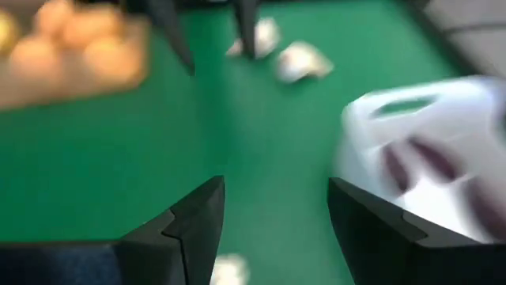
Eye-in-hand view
If I put my fingers on the left side of the purple eggplant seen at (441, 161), from the camera's view, are they between the purple eggplant and the white garlic bulb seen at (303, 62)?
Yes
If someone looked at this image through the back of the sheet, on which side of the white garlic bulb would they see the purple eggplant, left or right?
Left
